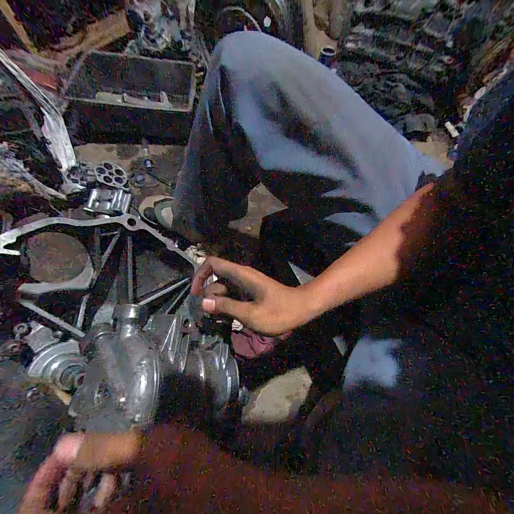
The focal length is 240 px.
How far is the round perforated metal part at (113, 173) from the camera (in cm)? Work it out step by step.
Edge pixels: (94, 170), (128, 179)
Real span: about 10.6 cm
Span in the image = sqrt((128 - 94)^2 + (179 - 170)^2) = 35 px
Depth = focal length * real span / span in the image = 240 * 10.6 / 35 = 72.7 cm
